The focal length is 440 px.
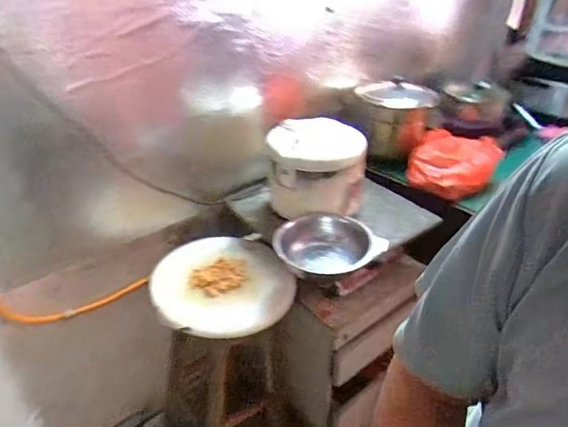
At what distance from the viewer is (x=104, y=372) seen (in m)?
1.34

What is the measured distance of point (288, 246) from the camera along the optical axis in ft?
3.79

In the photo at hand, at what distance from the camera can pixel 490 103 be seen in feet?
5.78

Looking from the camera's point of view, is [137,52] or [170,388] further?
[170,388]

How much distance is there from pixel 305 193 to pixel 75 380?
867 mm

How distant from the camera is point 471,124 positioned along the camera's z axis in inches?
70.72

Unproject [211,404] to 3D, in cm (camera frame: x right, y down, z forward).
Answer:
(-23.2, 60.9, 140.5)

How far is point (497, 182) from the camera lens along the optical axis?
1419mm

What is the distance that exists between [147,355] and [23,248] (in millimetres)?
518

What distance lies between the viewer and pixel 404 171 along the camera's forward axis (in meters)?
1.52

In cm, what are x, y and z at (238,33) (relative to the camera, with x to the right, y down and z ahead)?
(-13.0, -51.6, 126.6)

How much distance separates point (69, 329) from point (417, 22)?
7.687 ft

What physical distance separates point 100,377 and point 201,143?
817mm

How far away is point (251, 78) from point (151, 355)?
944mm

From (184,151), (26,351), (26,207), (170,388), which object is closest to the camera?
(26,207)

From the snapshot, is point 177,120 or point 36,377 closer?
point 36,377

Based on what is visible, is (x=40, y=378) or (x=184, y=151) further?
(x=184, y=151)

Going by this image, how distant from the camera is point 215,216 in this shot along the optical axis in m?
1.39

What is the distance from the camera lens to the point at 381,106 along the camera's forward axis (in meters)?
1.50

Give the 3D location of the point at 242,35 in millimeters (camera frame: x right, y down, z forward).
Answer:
(-121, -518, 1280)

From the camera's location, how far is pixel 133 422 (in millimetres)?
1421

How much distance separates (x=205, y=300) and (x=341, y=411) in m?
0.66

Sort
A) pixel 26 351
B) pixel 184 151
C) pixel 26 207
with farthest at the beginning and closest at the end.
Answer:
pixel 184 151 → pixel 26 351 → pixel 26 207
